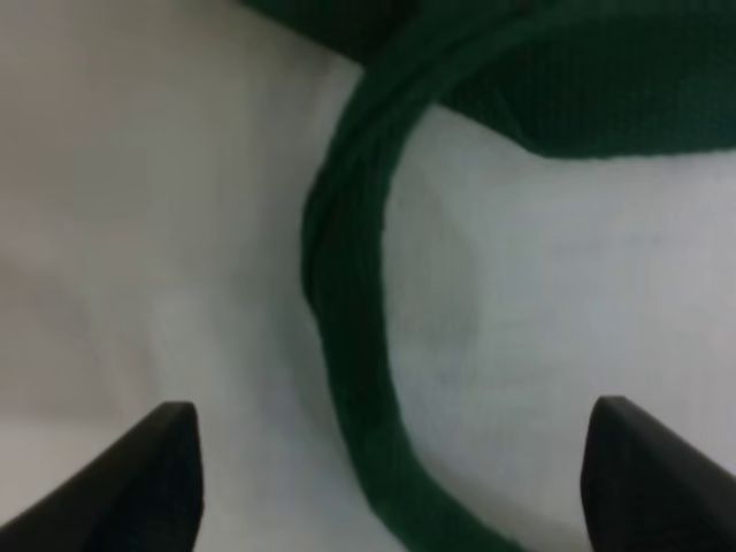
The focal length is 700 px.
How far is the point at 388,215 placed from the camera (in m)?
0.161

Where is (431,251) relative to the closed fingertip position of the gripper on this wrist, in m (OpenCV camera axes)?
(0.010, -0.037, 0.041)

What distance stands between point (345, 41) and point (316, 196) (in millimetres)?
33

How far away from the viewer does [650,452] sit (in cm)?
10.0

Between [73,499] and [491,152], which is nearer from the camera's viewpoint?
[73,499]

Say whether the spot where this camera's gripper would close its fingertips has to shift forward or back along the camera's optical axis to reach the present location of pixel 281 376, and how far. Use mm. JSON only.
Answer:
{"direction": "forward", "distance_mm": 48}

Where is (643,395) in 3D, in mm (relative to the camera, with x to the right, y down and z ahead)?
(69, 29, 181)

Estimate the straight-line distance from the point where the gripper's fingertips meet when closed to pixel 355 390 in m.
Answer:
0.046

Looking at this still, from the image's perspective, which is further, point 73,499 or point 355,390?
point 355,390

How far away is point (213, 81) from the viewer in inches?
6.03

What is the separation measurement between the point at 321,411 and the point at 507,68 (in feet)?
0.301

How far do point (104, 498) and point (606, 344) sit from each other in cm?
12.8

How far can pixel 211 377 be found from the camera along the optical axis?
17.1 centimetres

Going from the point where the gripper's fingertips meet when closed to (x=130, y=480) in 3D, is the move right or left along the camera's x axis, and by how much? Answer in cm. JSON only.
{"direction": "left", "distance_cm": 3.6}

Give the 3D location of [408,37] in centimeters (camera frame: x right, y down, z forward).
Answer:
(0.7, -5.0, 14.3)

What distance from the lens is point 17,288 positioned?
162 mm

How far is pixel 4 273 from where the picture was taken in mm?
161

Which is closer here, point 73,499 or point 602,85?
point 73,499

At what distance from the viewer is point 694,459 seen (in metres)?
0.098

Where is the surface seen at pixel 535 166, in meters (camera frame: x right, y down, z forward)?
(0.037, -0.026, 0.162)

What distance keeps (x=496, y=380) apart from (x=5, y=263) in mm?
120

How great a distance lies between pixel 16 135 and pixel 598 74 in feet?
0.413

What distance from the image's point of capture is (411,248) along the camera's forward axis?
164 mm

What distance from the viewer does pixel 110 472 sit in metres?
0.095

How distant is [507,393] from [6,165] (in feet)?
0.424
